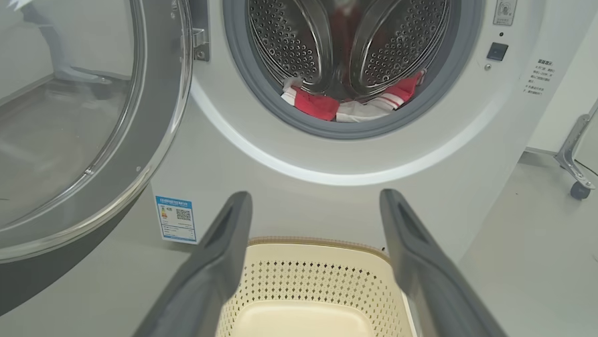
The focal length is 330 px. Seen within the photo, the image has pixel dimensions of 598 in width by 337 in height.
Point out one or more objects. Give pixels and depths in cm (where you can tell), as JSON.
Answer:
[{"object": "hinge", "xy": [194, 1]}, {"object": "steel drum", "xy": [344, 9], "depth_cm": 67.1}]

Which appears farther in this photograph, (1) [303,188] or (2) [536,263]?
(2) [536,263]

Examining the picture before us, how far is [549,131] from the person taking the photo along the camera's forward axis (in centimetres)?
102.3

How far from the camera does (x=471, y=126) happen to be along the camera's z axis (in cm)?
43.5

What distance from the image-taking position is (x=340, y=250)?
50.9 cm

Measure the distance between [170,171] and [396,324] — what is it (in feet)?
1.310

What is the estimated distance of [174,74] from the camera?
0.308 meters

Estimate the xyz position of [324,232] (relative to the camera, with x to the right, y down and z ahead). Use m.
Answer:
(0.043, 0.105, 0.536)

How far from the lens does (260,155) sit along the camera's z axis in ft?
1.571

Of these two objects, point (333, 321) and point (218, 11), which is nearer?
point (218, 11)

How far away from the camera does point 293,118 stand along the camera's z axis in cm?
45.3

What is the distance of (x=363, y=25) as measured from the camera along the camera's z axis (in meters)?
0.680

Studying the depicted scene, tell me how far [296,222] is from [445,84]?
30.0 cm

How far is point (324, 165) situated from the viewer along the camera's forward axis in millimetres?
484

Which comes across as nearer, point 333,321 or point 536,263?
point 333,321

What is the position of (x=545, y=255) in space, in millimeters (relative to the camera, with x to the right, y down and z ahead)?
(639, 226, 814)

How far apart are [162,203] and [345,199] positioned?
0.973 feet

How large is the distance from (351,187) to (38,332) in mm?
477
